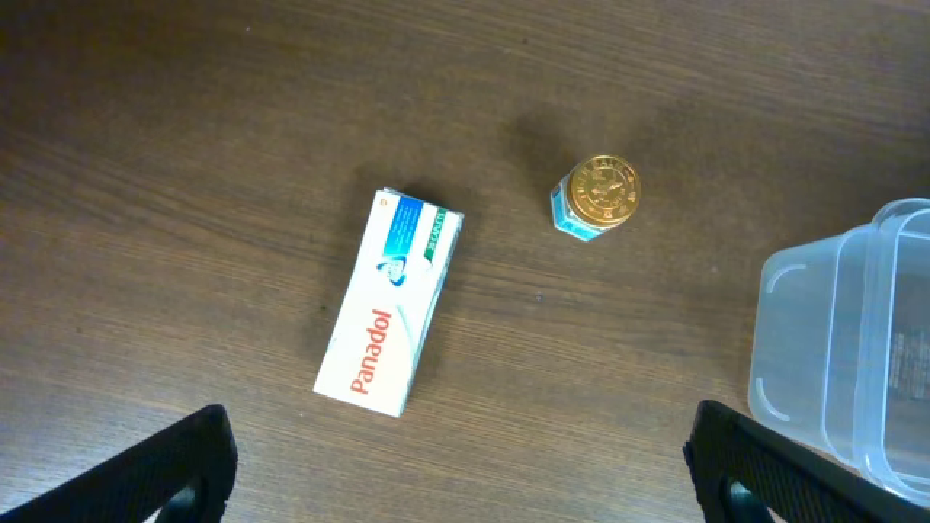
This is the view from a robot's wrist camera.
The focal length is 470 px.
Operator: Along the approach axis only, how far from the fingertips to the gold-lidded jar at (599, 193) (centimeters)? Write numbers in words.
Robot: Eighteen centimetres.
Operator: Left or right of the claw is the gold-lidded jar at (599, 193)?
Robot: Right.
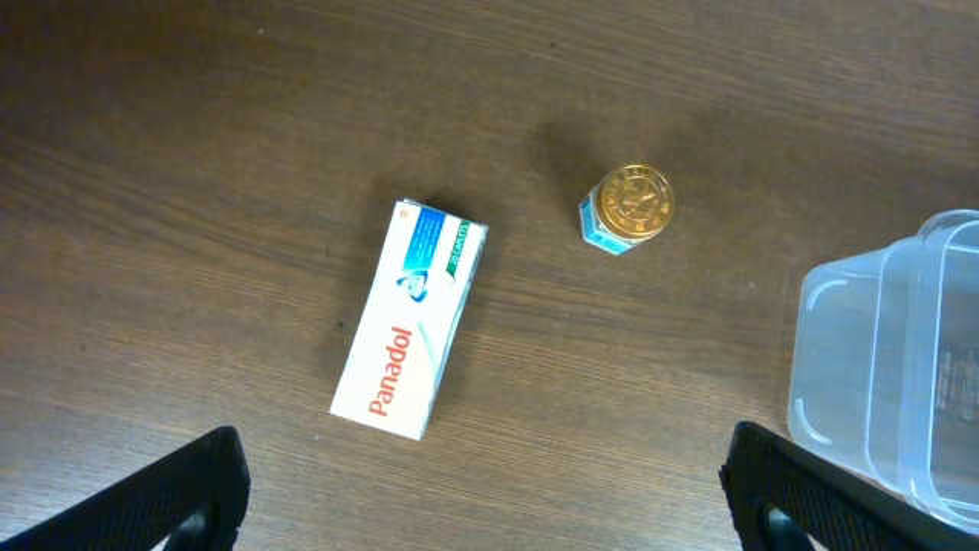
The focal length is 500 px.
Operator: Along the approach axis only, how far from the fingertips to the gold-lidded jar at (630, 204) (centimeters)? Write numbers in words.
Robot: Eighteen centimetres.
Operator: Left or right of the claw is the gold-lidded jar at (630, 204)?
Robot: Right.
